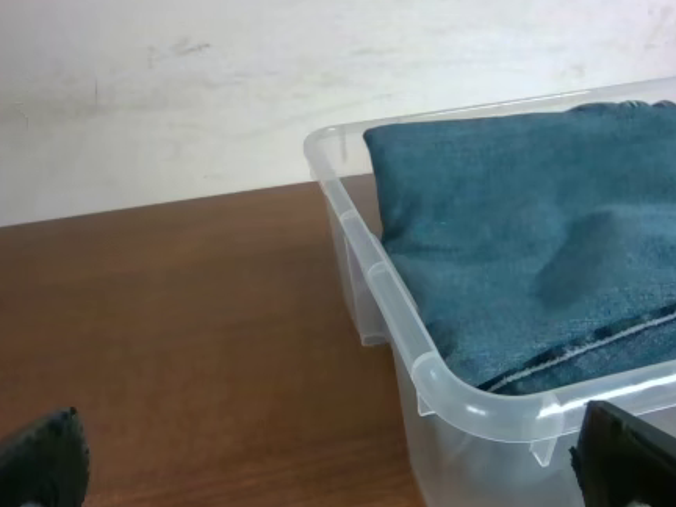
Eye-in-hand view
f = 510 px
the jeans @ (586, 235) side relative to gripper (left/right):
Right.
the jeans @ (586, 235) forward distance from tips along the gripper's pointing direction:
17 cm.
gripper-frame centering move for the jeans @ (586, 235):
Right 13 cm, down 4 cm.
